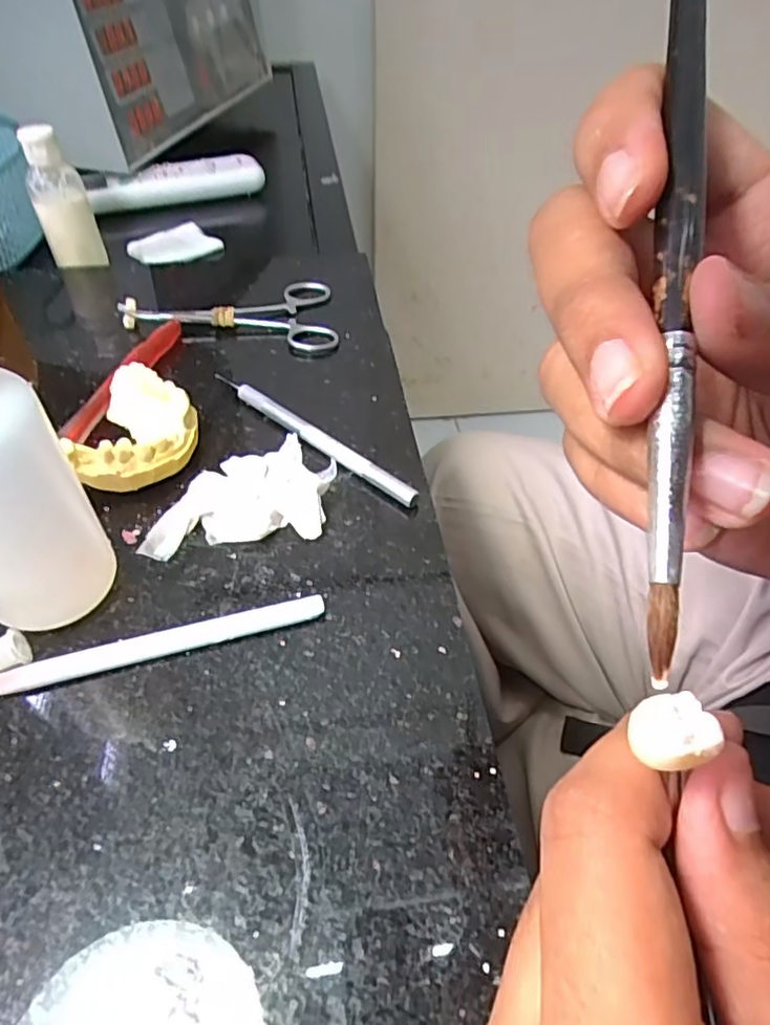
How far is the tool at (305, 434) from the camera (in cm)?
30.2
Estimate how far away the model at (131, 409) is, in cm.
28.8
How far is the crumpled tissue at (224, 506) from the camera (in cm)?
27.1
